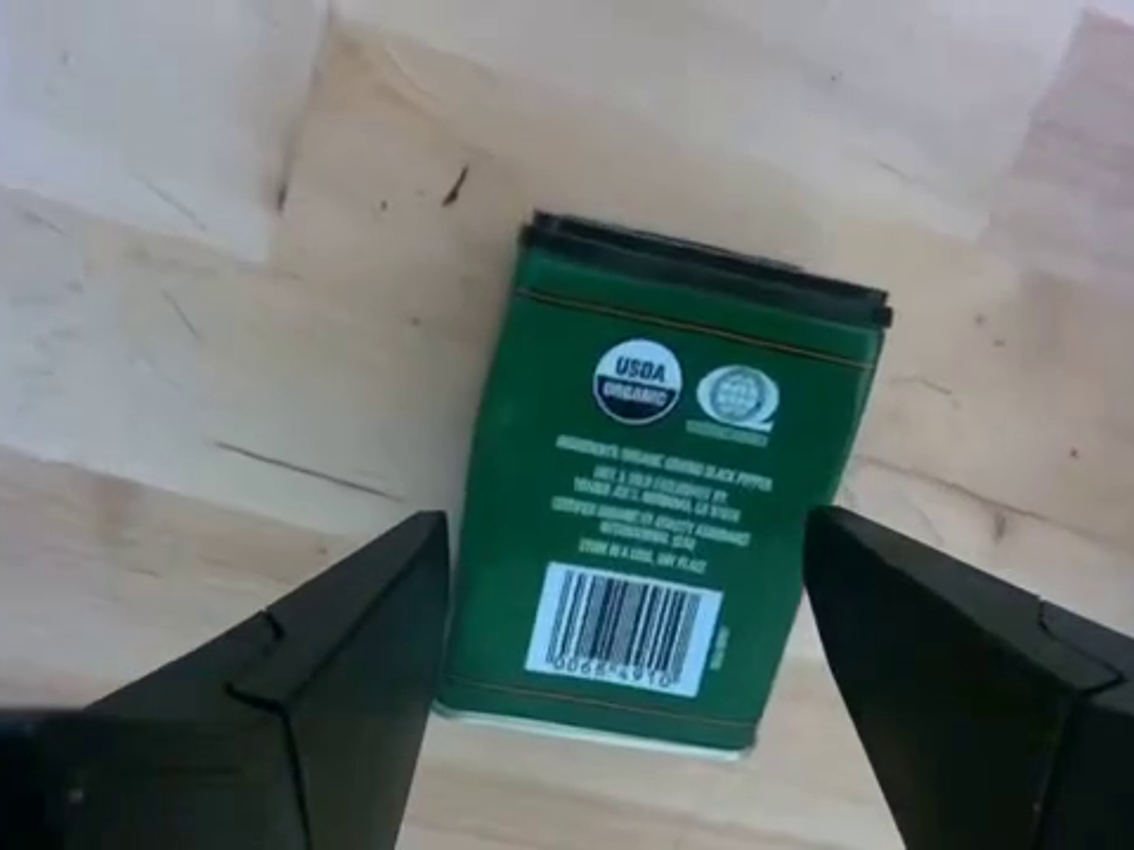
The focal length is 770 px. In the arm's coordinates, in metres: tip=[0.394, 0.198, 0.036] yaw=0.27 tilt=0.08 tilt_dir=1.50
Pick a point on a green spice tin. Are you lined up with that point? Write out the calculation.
Green spice tin: at (686, 357)
Going straight down, the gripper lands at: (636, 519)
Gap right in the picture: about 0.007 m
Gap up in the picture: about 0.025 m
Picture right, in the arm's axes = (cos(yaw), sin(yaw)) = (cos(0.27), sin(0.27)) = (0.964, 0.267)
Picture up, in the arm's axes = (-sin(yaw), cos(yaw)) = (-0.267, 0.964)
Move = gap right * picture right + gap up * picture up = 0.007 * (0.964, 0.267) + 0.025 * (-0.267, 0.964) = (0.000, 0.026) m
Goal = tip + move = (0.394, 0.198) + (0.000, 0.026) = (0.394, 0.224) m
Length of the move = sqrt(0.000^2 + 0.026^2) = 0.026 m
Lined up (within 0.02 m)? 0.026 >= 0.02, so no
